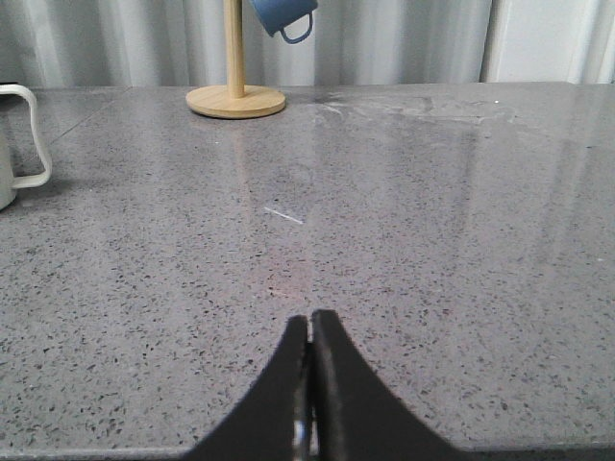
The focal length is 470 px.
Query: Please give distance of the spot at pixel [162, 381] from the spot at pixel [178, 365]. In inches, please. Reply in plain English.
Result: The distance from the spot at pixel [162, 381] to the spot at pixel [178, 365] is 0.4in.
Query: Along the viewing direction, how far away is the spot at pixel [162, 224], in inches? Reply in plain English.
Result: From the lens, the spot at pixel [162, 224] is about 13.2in away.
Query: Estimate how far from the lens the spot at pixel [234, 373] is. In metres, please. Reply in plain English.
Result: The spot at pixel [234, 373] sits 0.212m from the camera.
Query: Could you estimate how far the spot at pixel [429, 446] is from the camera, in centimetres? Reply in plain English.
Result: In this image, the depth of the spot at pixel [429, 446] is roughly 6.3cm.
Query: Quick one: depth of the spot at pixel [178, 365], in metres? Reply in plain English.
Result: The distance between the lens and the spot at pixel [178, 365] is 0.216m.
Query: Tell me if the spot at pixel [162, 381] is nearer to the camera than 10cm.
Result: No
